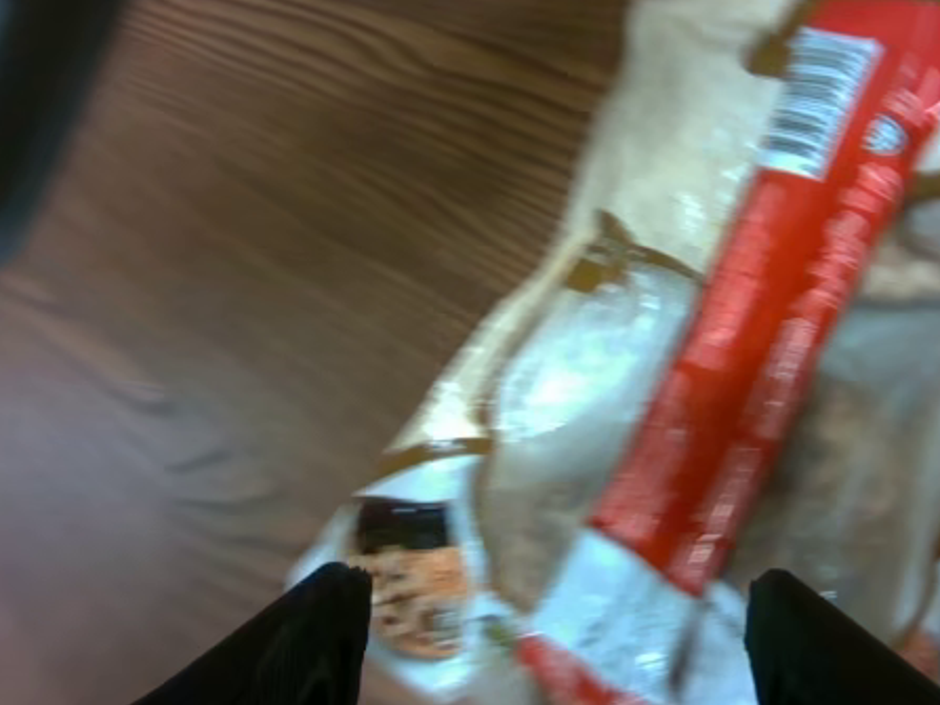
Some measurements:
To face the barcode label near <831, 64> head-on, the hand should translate 5.6 centimetres to the right and 6.7 centimetres up.
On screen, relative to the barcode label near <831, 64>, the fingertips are lower.
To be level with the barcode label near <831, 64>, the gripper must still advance 8.3 centimetres.
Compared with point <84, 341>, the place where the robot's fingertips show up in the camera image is lower.
